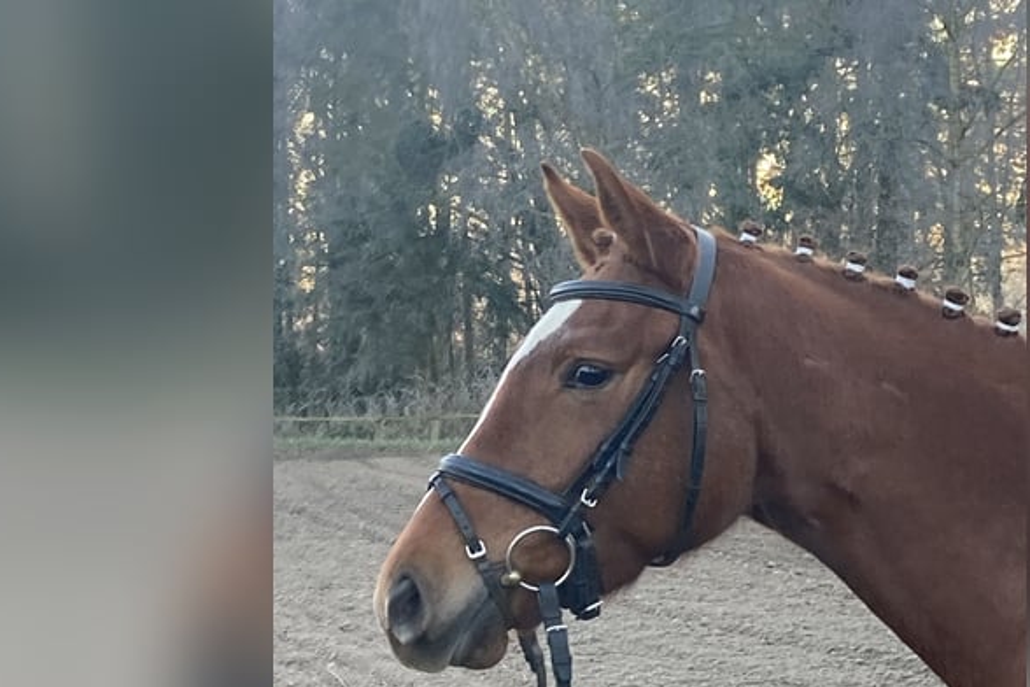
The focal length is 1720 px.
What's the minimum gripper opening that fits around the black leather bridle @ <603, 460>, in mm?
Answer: About 293 mm, judging by the image.
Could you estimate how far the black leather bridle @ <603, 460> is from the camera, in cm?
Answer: It's about 199.9 cm away.
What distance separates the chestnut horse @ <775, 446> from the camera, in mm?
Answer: Its depth is about 1995 mm.
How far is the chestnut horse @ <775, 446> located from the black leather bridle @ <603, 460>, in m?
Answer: Looks like 0.200 m.
